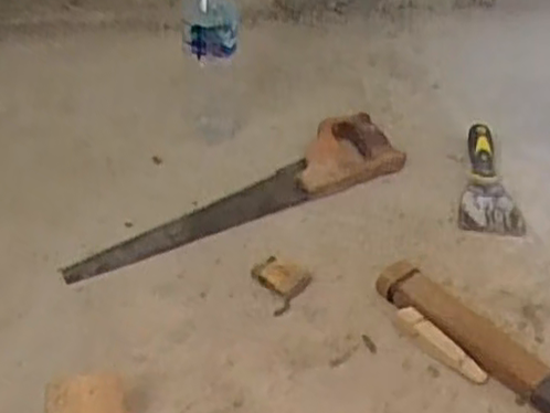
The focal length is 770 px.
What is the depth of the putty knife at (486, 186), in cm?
92.7
